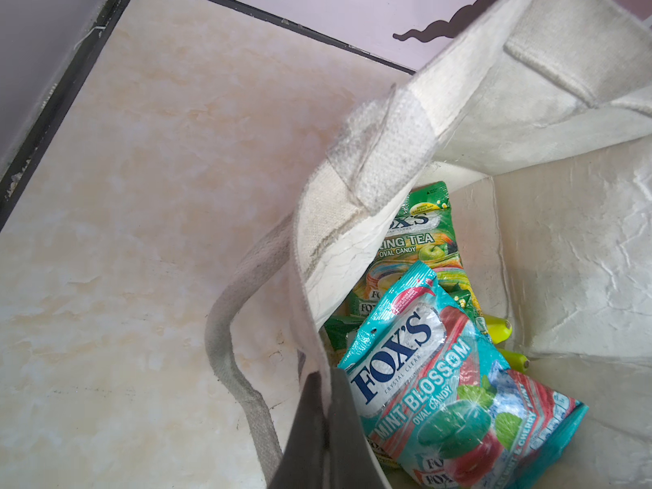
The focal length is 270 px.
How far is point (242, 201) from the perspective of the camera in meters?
0.34

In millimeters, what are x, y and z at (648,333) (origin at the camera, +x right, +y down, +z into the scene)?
(232, 59, 201)

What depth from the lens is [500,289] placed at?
0.920ft

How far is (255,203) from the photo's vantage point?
0.35m

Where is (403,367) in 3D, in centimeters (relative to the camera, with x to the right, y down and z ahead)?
(5.8, 8.6, 21.0)

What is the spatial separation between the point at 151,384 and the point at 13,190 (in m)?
0.28

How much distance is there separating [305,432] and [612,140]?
0.23m

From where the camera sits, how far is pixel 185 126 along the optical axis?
0.35 meters

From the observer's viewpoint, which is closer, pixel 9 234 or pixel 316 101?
pixel 9 234

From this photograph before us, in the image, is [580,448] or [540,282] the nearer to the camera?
[580,448]

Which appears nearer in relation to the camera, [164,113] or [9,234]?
[9,234]

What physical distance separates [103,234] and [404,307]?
31.3cm

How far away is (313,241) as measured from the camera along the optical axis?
10.1 cm

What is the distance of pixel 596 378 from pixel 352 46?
1.793 feet

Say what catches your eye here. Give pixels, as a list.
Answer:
- strap handle (224, 317)

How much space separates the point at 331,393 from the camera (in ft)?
0.27

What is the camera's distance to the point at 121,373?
0.860 ft

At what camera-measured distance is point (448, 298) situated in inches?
8.54
